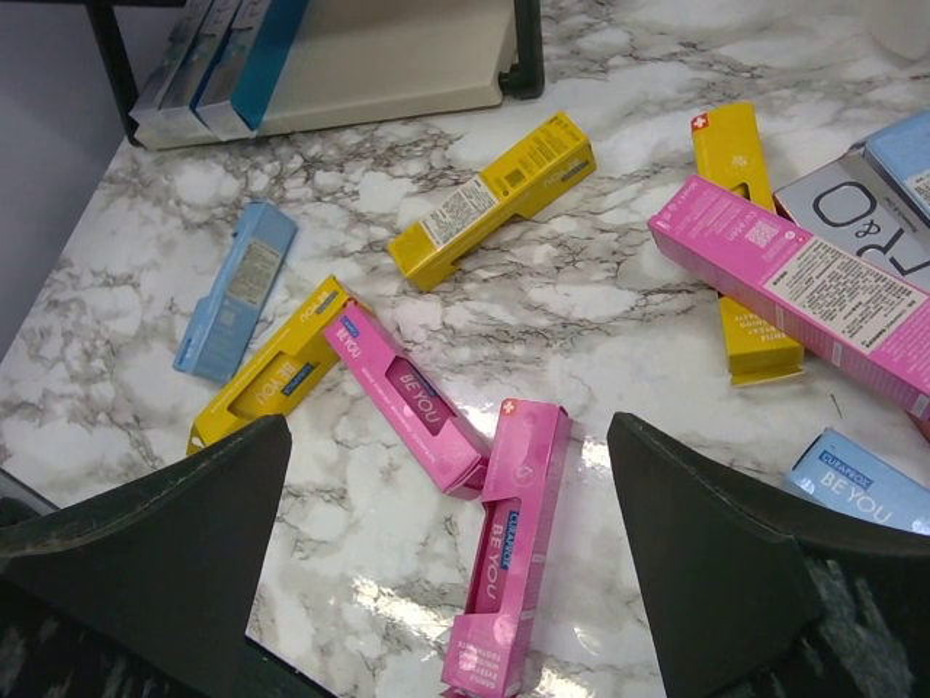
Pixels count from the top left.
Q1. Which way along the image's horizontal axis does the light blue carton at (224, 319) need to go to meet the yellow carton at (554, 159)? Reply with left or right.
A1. Right

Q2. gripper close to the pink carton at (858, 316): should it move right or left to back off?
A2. Left

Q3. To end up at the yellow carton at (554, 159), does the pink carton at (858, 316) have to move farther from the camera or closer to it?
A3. Farther

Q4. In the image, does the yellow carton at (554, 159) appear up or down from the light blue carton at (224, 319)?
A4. Up

